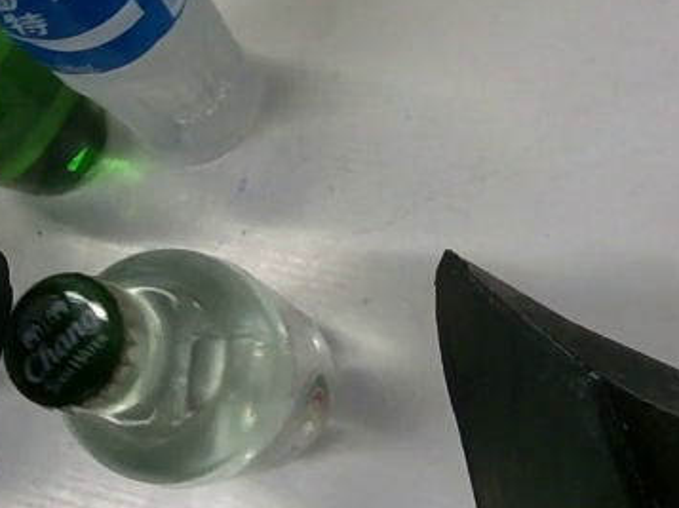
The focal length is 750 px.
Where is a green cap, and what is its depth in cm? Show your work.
Pixel: (63, 351)
Opposite edges: (64, 274), (64, 406)
Span in pixels = 406 − 274 = 132 px
Physical span ≈ 2.5 cm
Depth = focal length × physical span ÷ span in pixels = 750 × 2.5 ÷ 132 = 14.2 cm
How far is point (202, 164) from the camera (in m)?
0.338
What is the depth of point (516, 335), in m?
0.103
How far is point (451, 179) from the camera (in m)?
0.303
